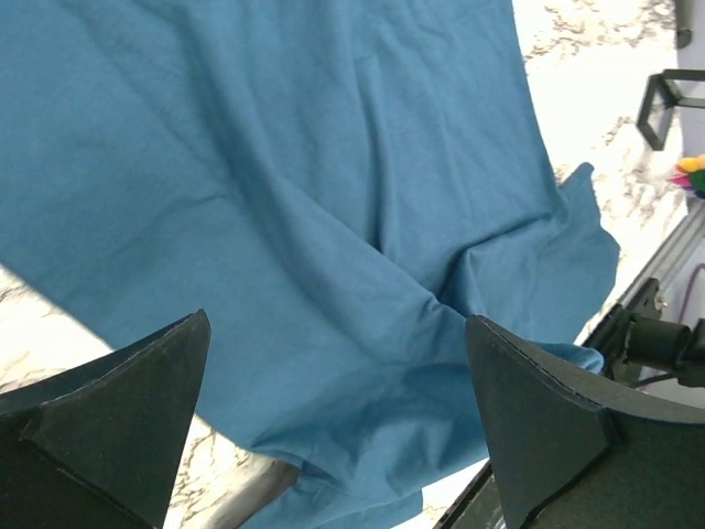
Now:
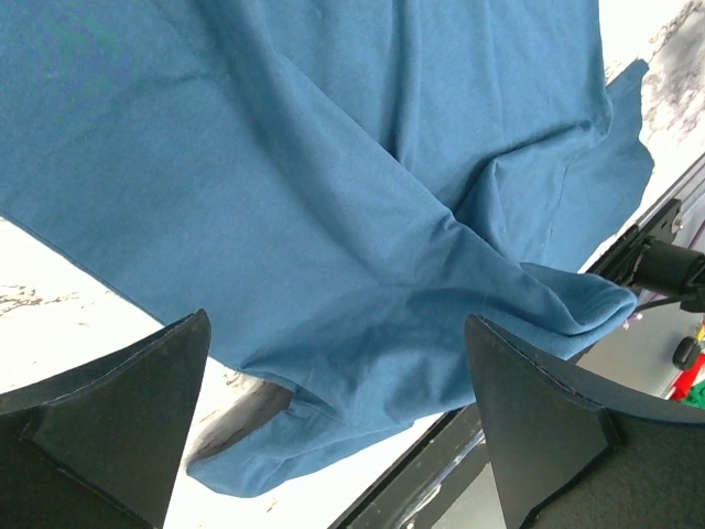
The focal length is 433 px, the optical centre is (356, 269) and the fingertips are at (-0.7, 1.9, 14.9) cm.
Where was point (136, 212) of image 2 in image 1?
[165, 304]
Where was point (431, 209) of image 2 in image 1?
[415, 294]
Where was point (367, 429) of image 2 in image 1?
[371, 501]
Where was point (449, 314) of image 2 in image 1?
[441, 386]
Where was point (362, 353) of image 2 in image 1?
[363, 426]
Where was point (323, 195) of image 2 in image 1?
[319, 285]
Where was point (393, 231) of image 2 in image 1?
[383, 315]
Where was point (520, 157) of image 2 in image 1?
[491, 246]
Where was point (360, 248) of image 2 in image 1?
[355, 331]
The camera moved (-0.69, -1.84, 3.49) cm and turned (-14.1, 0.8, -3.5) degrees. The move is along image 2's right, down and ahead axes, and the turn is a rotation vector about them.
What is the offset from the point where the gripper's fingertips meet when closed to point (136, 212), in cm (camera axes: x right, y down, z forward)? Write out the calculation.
In image 1: (165, 304)
Lens distortion: small
With the camera's turn undone = (165, 304) rotated by (14.1, -0.8, 3.5) degrees = (156, 184)
Shift in y = 184 - 212 = -28 px
Pixels from centre = 184 - 269 = -85 px
Depth = (focal length · move down - pixels from centre · move ahead) / shift = (433 · (-1.84) - (-85) · 3.49) / (-28) = (-796.72 - (-296.65)) / (-28) = -500.07 / (-28) = 17.9 cm
Right of the camera = (x - centre x) · depth / focal length = (136 - 356) · 17.9 / 433 = -9.1 cm
Down from the camera = (y - centre y) · depth / focal length = (212 - 269) · 17.9 / 433 = -2.4 cm
Offset = (right, down, depth) - fingertips = (-9.1, -2.4, 17.9) - (-0.7, 1.9, 14.9) = (-8.4, -4.3, 3.0) cm
Would the fingertips close on that exact spot? no
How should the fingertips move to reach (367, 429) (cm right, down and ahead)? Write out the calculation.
In image 1: (371, 501)
Lens distortion: small
With the camera's turn undone = (371, 501) rotated by (14.1, -0.8, 3.5) degrees = (354, 378)
Shift in y = 378 - 429 = -51 px
Pixels from centre = 378 - 269 = 109 px
Depth = (focal length · move down - pixels from centre · move ahead) / shift = (433 · (-1.84) - 109 · 3.49) / (-51) = (-796.72 - 380.41) / (-51) = -1177.13 / (-51) = 23.1 cm
Right of the camera = (x - centre x) · depth / focal length = (367 - 356) · 23.1 / 433 = 0.6 cm
Down from the camera = (y - centre y) · depth / focal length = (429 - 269) · 23.1 / 433 = 8.5 cm
Offset = (right, down, depth) - fingertips = (0.6, 8.5, 23.1) - (-0.7, 1.9, 14.9) = (1.3, 6.6, 8.2) cm
Would the fingertips close on that exact spot? no
